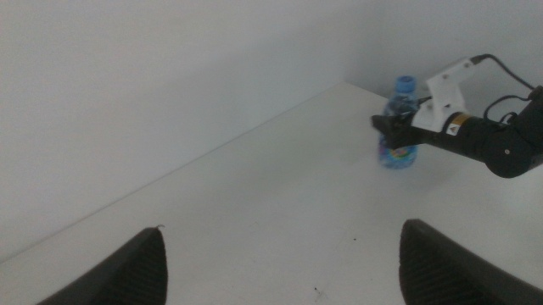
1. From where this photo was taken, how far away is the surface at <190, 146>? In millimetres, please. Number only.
752
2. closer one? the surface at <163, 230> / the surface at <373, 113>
surface at <163, 230>
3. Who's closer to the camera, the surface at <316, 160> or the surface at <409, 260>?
surface at <409, 260>
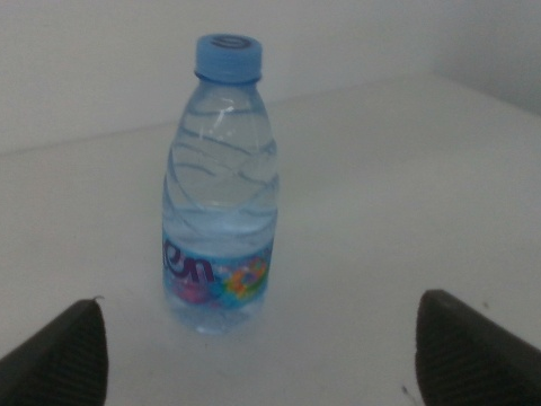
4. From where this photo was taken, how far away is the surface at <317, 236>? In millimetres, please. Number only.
416
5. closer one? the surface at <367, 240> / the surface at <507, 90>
surface at <367, 240>
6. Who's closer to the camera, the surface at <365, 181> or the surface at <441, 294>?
surface at <441, 294>
